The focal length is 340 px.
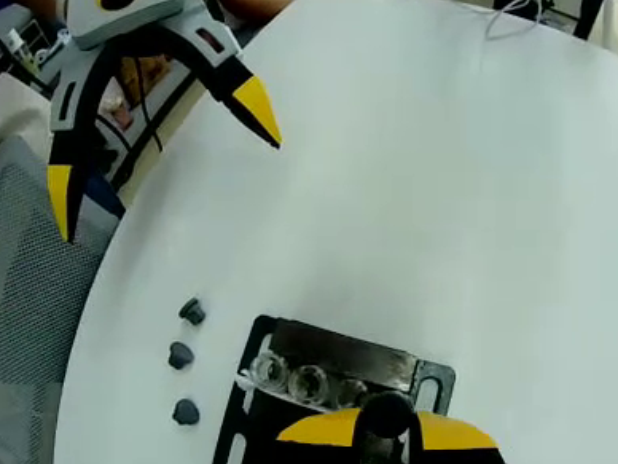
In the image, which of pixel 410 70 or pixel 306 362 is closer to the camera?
pixel 306 362

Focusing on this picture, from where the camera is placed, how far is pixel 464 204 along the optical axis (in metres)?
0.24

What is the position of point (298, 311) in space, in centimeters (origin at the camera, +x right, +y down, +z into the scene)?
(-0.8, 5.5, 23.1)

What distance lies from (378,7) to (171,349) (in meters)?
0.50

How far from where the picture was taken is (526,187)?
0.791ft

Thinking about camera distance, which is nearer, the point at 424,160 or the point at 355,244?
the point at 355,244

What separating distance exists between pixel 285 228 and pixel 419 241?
0.10 meters

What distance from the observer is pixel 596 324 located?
0.18 m

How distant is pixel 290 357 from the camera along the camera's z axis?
0.570ft

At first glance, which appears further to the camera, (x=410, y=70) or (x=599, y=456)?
(x=410, y=70)

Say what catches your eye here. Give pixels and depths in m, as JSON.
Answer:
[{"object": "dark rubber stopper", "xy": [386, 415], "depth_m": 0.111}]

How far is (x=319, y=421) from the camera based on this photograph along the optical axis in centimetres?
9.2

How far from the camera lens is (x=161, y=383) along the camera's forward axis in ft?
0.74

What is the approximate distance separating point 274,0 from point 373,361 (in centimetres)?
85.5

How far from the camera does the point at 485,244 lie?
22.6 cm

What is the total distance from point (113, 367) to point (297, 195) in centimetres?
21.7

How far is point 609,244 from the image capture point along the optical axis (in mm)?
201

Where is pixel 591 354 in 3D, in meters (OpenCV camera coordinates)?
(0.201, 0.089, 0.169)
